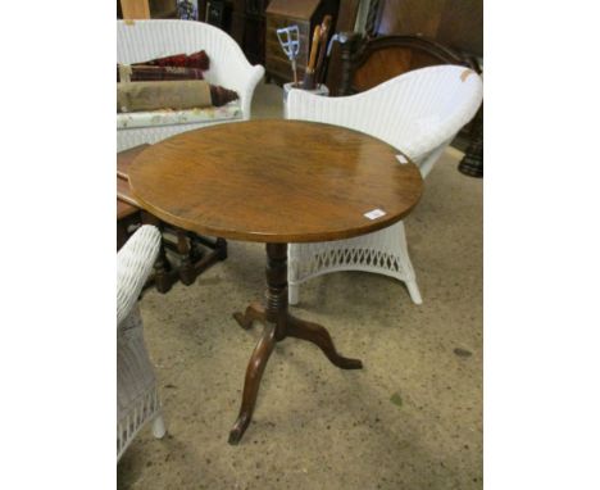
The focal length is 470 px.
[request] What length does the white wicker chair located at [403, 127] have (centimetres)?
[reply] 95.0cm.
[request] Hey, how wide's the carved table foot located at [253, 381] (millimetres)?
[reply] 40mm.
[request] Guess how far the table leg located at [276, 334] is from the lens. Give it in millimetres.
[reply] 1376mm.
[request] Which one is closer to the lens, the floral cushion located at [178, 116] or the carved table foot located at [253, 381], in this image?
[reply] The carved table foot.
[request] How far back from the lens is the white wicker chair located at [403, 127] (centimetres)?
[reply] 168.4cm.
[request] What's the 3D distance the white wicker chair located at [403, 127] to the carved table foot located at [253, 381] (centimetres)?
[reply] 101.2cm.
